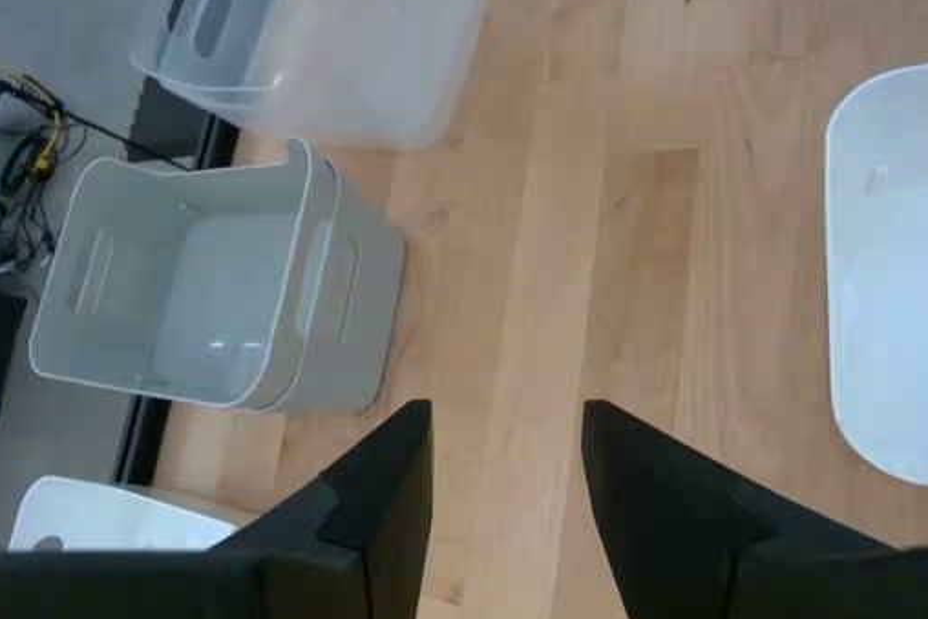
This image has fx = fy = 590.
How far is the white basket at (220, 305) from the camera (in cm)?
37.0
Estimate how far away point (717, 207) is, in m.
0.29
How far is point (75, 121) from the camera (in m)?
2.13
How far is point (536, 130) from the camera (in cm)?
34.8
